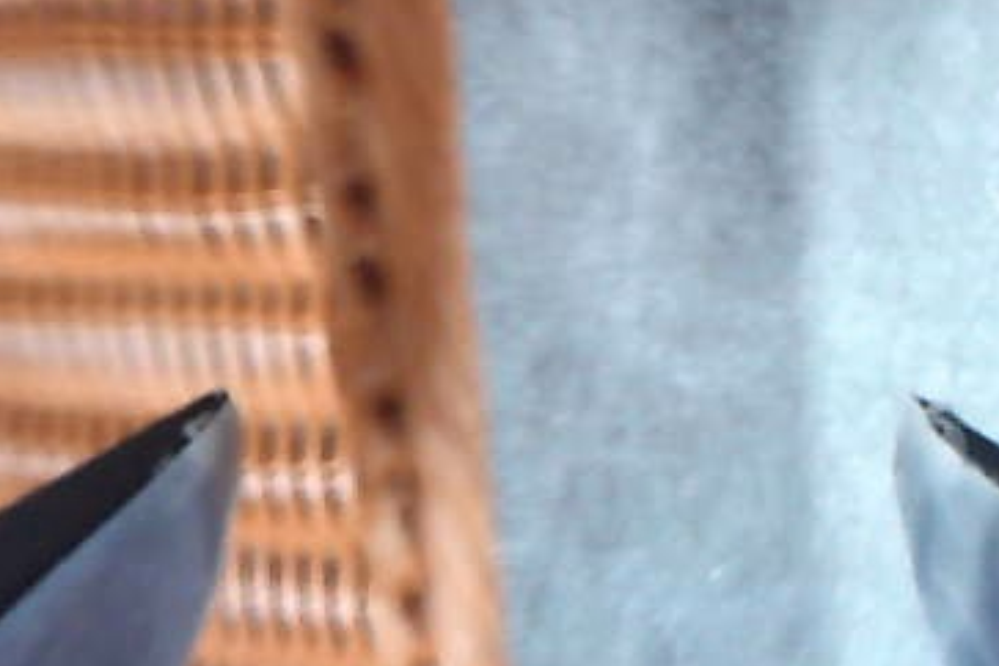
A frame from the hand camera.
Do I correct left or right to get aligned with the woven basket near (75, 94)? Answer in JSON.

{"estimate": "left"}

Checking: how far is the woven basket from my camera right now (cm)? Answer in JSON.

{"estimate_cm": 18.2}

